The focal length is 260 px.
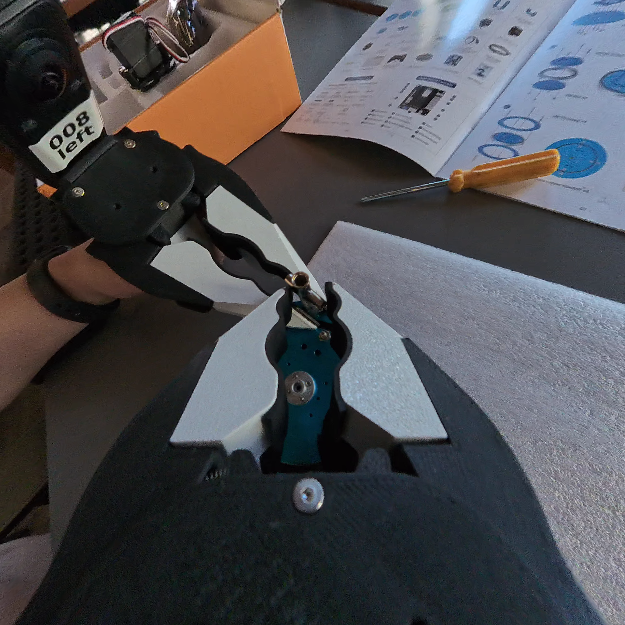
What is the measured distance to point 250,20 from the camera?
0.29 meters

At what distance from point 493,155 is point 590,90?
0.299ft

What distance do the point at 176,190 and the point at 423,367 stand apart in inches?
6.36

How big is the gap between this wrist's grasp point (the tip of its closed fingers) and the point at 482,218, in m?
0.16

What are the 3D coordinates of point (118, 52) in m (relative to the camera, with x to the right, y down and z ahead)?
(-0.204, -0.273, 0.275)

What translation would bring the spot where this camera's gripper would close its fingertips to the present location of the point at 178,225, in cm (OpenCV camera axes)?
(-8.4, -4.3, 1.5)

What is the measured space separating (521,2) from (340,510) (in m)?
0.46

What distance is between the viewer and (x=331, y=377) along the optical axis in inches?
6.22

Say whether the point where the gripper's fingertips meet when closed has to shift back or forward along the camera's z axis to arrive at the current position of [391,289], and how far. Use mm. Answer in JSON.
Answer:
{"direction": "forward", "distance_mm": 45}

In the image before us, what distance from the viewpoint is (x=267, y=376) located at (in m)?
0.08

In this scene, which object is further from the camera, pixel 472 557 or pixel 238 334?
pixel 238 334

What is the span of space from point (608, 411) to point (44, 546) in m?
0.44

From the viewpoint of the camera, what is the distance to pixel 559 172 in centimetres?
20.0

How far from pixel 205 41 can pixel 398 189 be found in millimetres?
354

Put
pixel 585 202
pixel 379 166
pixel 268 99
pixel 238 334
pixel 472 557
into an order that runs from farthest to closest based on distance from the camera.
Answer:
1. pixel 268 99
2. pixel 379 166
3. pixel 585 202
4. pixel 238 334
5. pixel 472 557

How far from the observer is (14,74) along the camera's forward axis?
0.09 meters

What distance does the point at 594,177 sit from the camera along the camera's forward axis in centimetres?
19.1

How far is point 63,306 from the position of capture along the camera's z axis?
21.0 cm

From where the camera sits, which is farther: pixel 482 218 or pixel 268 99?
pixel 268 99

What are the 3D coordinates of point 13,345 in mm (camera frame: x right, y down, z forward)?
(-246, 27, 216)

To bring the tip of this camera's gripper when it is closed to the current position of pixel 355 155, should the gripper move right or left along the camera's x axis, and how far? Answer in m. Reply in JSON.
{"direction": "right", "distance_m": 0.047}

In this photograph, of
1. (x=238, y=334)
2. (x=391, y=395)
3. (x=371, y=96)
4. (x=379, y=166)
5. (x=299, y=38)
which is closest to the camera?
(x=391, y=395)

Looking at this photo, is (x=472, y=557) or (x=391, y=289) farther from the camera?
(x=391, y=289)

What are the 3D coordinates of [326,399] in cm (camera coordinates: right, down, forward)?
(0.8, 5.1, 15.4)

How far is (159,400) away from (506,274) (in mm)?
211

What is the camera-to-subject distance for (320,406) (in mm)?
153

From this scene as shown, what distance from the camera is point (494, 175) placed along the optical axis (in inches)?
7.92
